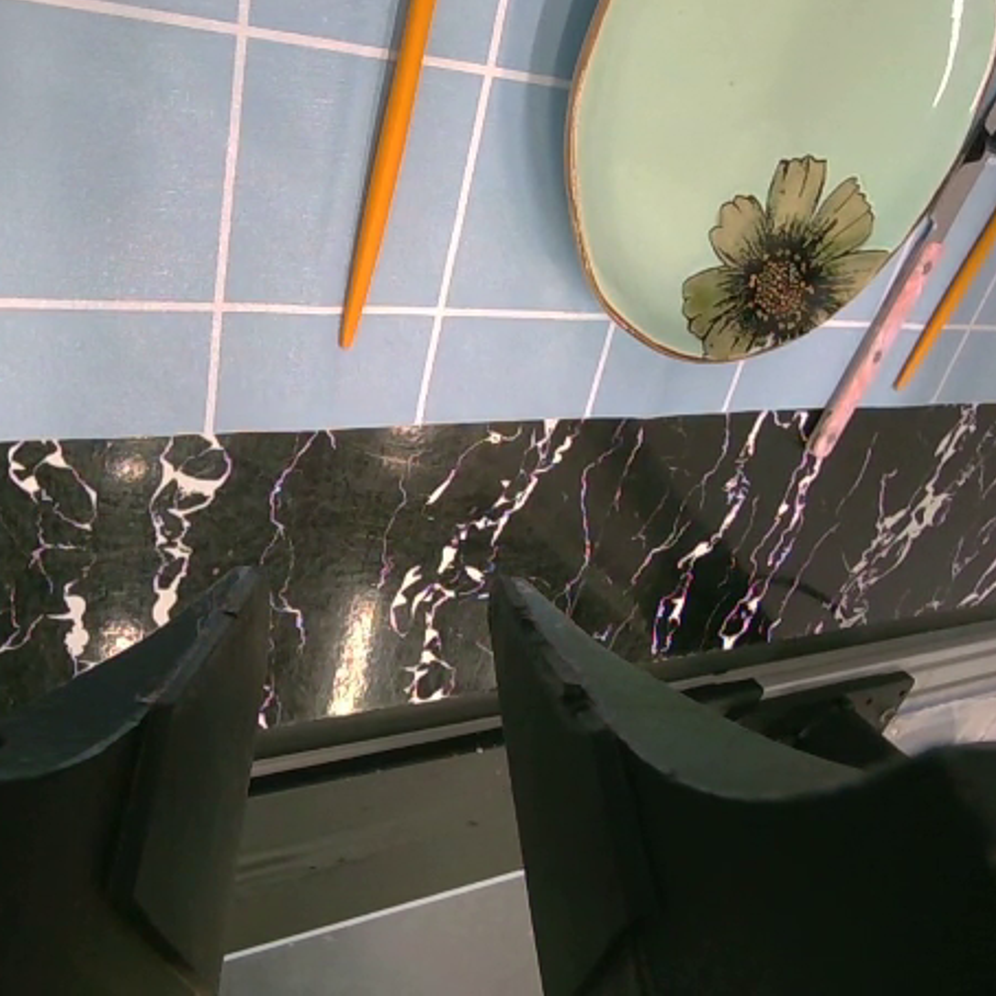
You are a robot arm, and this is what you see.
1. fingertips to the right of the pale green flower-printed plate near (775, 95)?
No.
2. Moving the slim orange utensil near (391, 108) horizontally to reach the pale green flower-printed plate near (775, 95): right or left?
Right.
